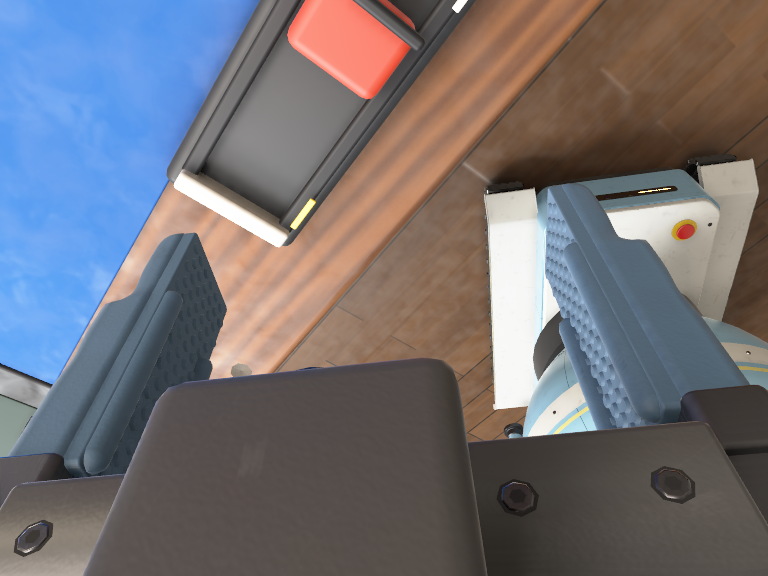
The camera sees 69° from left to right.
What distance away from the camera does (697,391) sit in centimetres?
8.5

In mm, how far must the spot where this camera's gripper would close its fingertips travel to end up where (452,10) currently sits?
249

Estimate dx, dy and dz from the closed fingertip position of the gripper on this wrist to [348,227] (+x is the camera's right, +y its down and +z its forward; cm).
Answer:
(-2.8, -4.1, 31.7)

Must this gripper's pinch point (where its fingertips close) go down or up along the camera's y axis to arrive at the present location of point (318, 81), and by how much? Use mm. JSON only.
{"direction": "up", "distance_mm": 129}

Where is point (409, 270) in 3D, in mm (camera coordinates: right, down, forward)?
(64, -44, 1407)

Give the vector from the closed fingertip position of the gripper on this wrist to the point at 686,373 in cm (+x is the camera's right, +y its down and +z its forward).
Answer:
(5.1, 2.4, -6.9)

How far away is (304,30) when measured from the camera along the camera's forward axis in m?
0.320

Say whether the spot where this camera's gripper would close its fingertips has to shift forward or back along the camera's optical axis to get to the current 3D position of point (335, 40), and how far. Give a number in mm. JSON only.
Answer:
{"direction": "forward", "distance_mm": 166}

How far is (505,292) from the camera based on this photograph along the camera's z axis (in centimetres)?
127.4

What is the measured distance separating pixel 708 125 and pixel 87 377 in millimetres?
1360

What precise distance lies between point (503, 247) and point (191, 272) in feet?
3.612

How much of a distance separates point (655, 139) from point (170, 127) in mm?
1102

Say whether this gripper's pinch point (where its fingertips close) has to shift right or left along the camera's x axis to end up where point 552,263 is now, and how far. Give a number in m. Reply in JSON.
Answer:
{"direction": "right", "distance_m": 0.047}

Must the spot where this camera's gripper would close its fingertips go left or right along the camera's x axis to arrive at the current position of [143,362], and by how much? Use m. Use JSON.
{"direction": "left", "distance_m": 0.046}

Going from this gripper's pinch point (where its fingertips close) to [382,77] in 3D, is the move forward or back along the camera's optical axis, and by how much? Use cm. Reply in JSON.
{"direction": "forward", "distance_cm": 17.9}

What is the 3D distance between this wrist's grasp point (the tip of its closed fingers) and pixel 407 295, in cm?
129.9

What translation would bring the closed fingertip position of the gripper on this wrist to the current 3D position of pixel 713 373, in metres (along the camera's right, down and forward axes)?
(0.055, 0.024, -0.070)

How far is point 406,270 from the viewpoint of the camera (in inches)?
55.39

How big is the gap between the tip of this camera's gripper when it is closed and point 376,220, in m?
0.317

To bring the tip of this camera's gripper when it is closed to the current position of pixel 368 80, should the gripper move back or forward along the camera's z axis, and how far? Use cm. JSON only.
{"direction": "forward", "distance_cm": 17.9}
